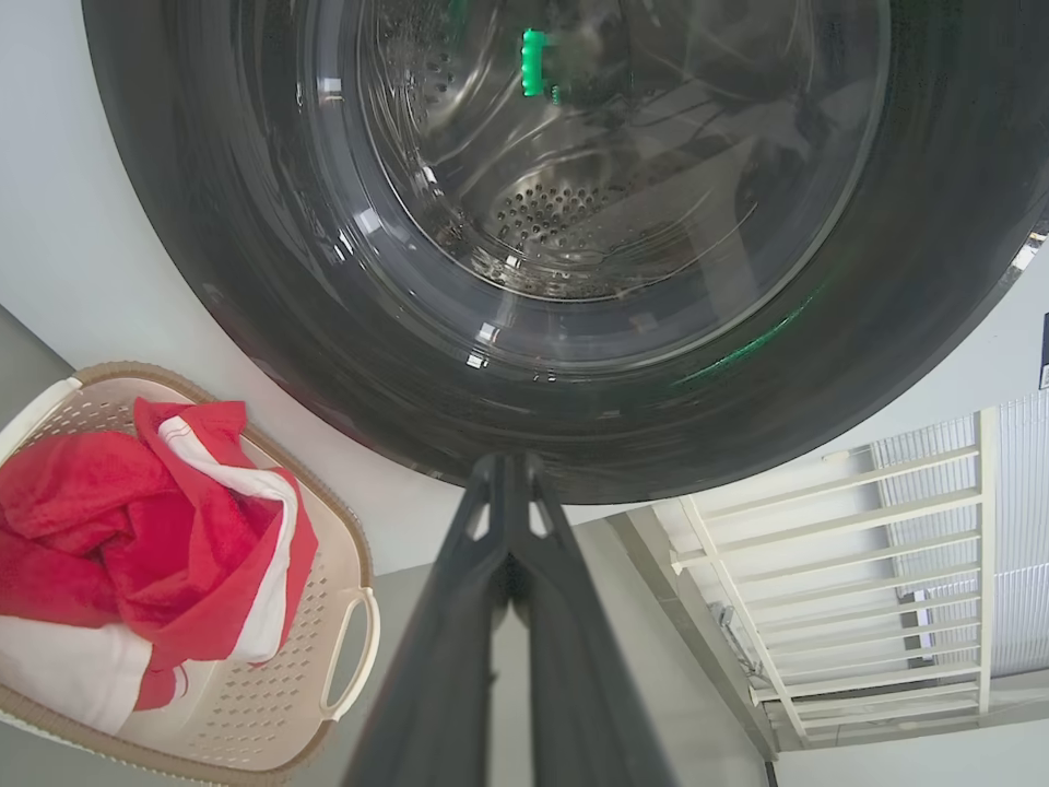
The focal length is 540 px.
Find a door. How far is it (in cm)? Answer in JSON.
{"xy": [269, 284], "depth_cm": 31.3}
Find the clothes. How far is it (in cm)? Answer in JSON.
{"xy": [105, 535], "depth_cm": 33.0}
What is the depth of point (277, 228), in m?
0.298
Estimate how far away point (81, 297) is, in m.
0.375
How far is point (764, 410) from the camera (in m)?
0.328
